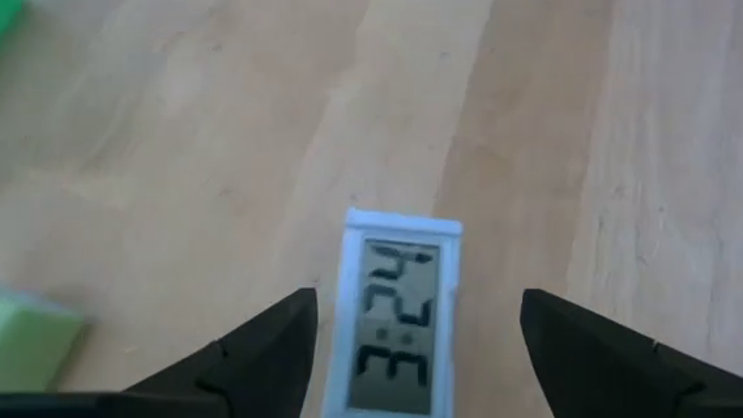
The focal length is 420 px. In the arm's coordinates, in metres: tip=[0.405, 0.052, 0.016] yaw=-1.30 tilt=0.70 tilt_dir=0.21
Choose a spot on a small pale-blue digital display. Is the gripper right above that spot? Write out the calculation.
Small pale-blue digital display: pixel (400, 332)
Going straight down, the gripper lands at: (417, 304)
Error right in the image ≈ -0.004 m
Error up in the image ≈ -0.007 m
Image right, in the arm's axes = (cos(yaw), sin(yaw)) = (cos(-1.30), sin(-1.30)) = (0.267, -0.964)
Image up, in the arm's axes = (-sin(yaw), cos(yaw)) = (0.964, 0.267)
Move = error right · image right + error up · image up = -0.004 · (0.267, -0.964) + (-0.007) · (0.964, 0.267) = (-0.008, 0.002) m
New position = tip + move = (0.405, 0.052) + (-0.008, 0.002) = (0.397, 0.054) m
Distance to move = √((-0.008)² + 0.002²) = 0.008 m
Lined up (within 0.02 m)? 0.008 < 0.02, so yes
